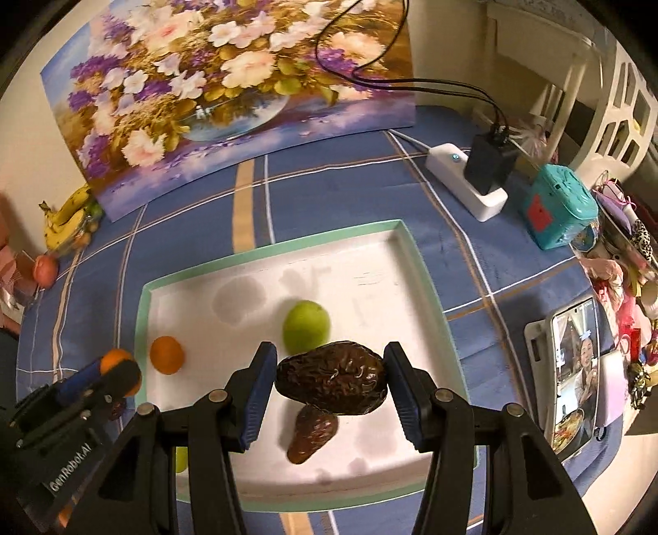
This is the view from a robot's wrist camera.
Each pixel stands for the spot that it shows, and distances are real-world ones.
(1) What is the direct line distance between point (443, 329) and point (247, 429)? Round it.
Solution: Approx. 7 inches.
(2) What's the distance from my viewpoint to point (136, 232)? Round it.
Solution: Approx. 12 inches.
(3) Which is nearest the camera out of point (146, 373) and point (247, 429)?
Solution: Point (247, 429).
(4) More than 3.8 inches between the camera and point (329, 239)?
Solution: Yes.
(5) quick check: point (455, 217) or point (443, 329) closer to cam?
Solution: Point (443, 329).
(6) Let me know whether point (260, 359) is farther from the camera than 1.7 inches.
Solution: Yes.
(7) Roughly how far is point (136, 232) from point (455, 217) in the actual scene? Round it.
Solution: Approx. 18 inches.
